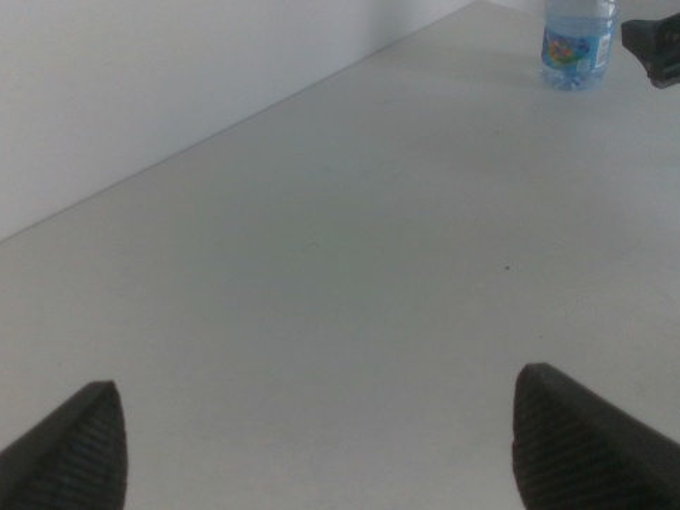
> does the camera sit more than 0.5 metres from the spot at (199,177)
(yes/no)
yes
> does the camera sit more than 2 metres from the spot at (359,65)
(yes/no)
no
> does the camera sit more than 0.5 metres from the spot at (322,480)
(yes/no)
no
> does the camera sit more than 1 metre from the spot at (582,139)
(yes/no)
no
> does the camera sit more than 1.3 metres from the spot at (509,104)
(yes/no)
no
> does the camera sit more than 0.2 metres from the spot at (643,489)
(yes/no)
no
